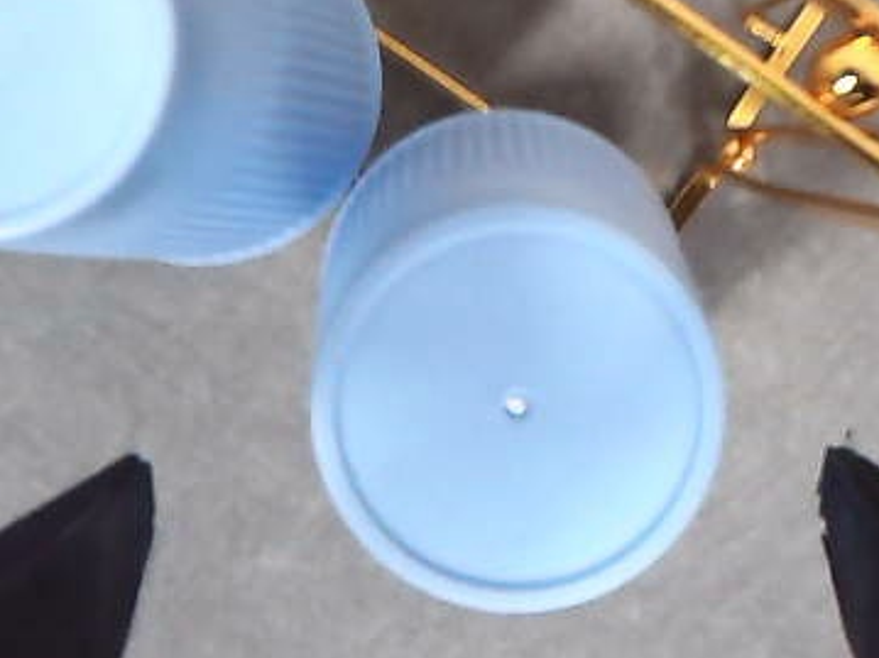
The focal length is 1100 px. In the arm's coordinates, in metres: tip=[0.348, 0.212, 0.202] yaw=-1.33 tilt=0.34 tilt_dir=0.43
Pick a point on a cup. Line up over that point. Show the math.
Cup: at (520, 387)
Spot straight below the gripper: (506, 435)
Gap right in the picture ≈ 0.003 m
Gap up in the picture ≈ 0.007 m
Picture right, in the arm's axes = (cos(yaw), sin(yaw)) = (cos(-1.33), sin(-1.33)) = (0.238, -0.971)
Picture up, in the arm's axes = (-sin(yaw), cos(yaw)) = (0.971, 0.238)
Move = gap right × picture right + gap up × picture up = 0.003 × (0.238, -0.971) + 0.007 × (0.971, 0.238) = (0.008, -0.001) m
New position = tip + move = (0.348, 0.212) + (0.008, -0.001) = (0.356, 0.211) m
Distance to move = √(0.008² + (-0.001)²) = 0.008 m
Lined up already (within 0.02 m)? 0.008 < 0.02, so yes
